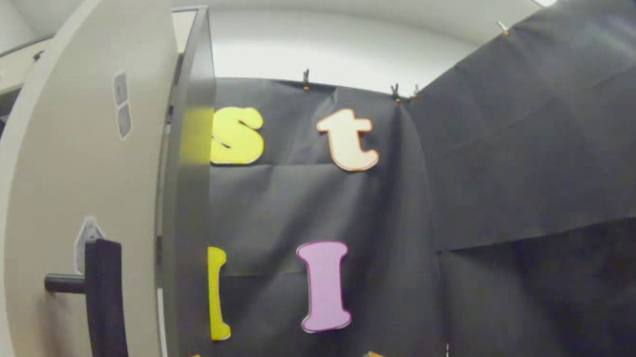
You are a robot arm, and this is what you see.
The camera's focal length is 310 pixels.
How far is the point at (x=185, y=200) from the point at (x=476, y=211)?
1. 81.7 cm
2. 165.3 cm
1
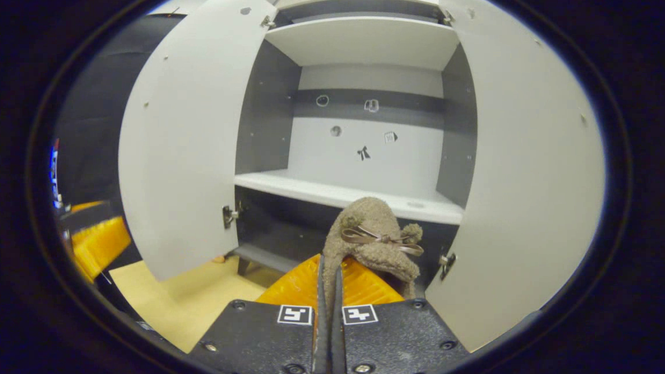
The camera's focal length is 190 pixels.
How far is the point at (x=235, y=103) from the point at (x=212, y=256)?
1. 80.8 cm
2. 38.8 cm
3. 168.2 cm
2
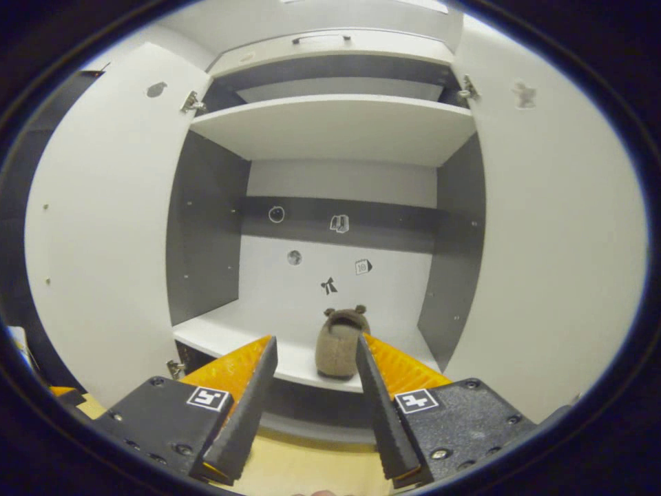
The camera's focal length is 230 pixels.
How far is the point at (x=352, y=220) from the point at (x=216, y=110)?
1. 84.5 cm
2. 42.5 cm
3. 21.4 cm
2
